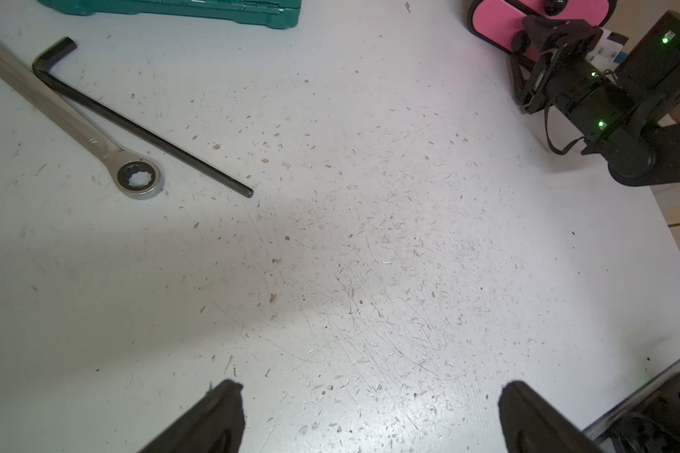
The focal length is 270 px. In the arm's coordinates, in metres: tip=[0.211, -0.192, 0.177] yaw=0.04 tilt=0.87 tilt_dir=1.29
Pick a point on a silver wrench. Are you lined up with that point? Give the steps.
Silver wrench: pixel (137, 175)
Where the gripper would land if lowered vertically: (308, 362)
Error right in the image ≈ -0.158 m
Error up in the image ≈ 0.144 m
Image right, in the arm's axes = (cos(yaw), sin(yaw)) = (cos(0.04), sin(0.04)) = (0.999, 0.040)
Image up, in the arm's axes = (-sin(yaw), cos(yaw)) = (-0.040, 0.999)
Move = error right × image right + error up × image up = -0.158 × (0.999, 0.040) + 0.144 × (-0.040, 0.999) = (-0.164, 0.138) m
New position = tip + move = (0.211, -0.192) + (-0.164, 0.138) = (0.047, -0.054) m
Length of the move = √((-0.164)² + 0.138²) = 0.214 m
Lined up (within 0.02 m)? 0.214 ≥ 0.02, so no
